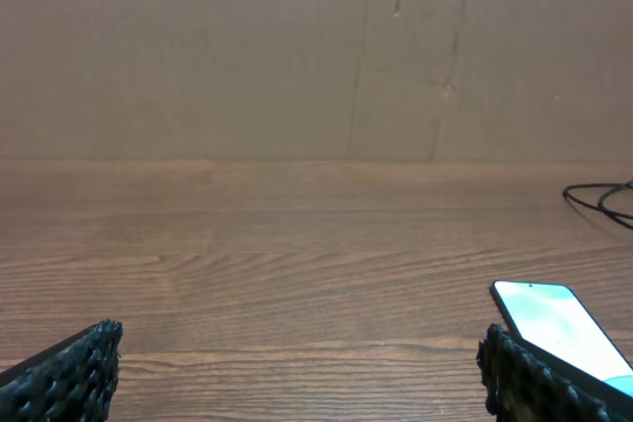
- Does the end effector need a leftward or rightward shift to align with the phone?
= right
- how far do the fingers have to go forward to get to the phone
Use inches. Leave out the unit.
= 7.4
